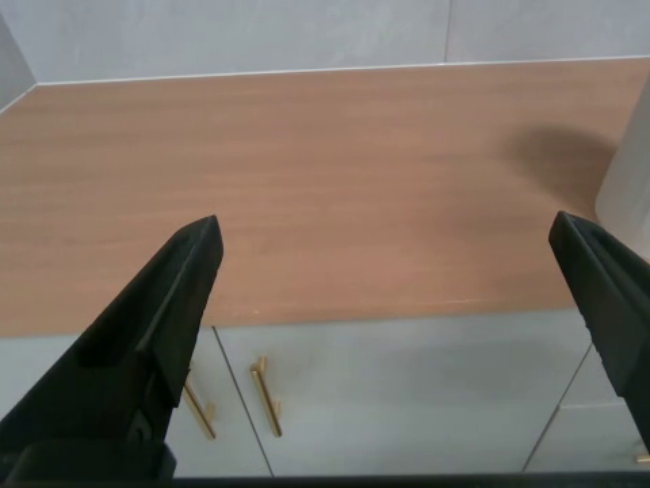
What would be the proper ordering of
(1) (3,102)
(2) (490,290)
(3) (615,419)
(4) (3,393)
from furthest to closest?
(1) (3,102) > (3) (615,419) > (4) (3,393) > (2) (490,290)

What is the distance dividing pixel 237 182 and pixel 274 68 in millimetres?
381

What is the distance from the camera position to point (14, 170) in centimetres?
63.8

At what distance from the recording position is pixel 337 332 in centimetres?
42.7

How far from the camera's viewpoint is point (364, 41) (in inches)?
32.38

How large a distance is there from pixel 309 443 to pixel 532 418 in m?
0.329

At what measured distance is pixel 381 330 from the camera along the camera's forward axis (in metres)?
0.425

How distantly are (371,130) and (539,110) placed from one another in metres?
0.287

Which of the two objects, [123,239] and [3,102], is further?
[3,102]

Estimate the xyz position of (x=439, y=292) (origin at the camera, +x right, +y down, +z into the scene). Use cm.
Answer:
(11.1, 4.6, 41.5)

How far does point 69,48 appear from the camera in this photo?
0.834 m

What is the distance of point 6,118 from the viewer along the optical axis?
30.28 inches

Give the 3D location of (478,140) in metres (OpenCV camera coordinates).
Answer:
(0.227, -0.152, 0.628)

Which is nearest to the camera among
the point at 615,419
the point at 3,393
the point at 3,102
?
the point at 3,393

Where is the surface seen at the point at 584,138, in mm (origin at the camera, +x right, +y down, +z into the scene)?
(384, -155, 616)

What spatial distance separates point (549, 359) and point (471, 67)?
60.4 cm

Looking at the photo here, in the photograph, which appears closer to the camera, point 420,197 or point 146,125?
point 420,197

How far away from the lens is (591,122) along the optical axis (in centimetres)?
65.4

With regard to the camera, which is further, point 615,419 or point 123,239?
point 615,419

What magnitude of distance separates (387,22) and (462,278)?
22.80 inches

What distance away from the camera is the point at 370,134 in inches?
25.74

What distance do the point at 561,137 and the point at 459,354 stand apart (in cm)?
37.8

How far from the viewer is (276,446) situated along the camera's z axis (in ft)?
2.108
